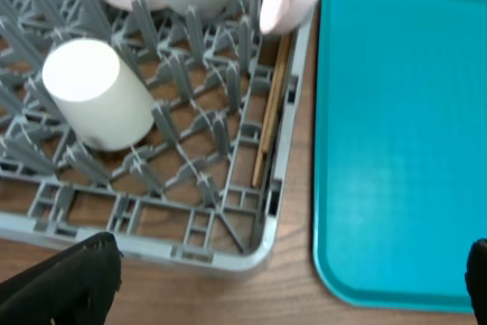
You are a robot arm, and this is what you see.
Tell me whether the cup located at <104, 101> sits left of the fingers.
yes
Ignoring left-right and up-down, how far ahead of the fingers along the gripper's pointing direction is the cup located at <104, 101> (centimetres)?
19.2
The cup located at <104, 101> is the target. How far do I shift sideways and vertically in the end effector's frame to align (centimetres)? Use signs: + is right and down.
[-14.9, 3.7]
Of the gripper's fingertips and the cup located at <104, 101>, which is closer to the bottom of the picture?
the gripper's fingertips
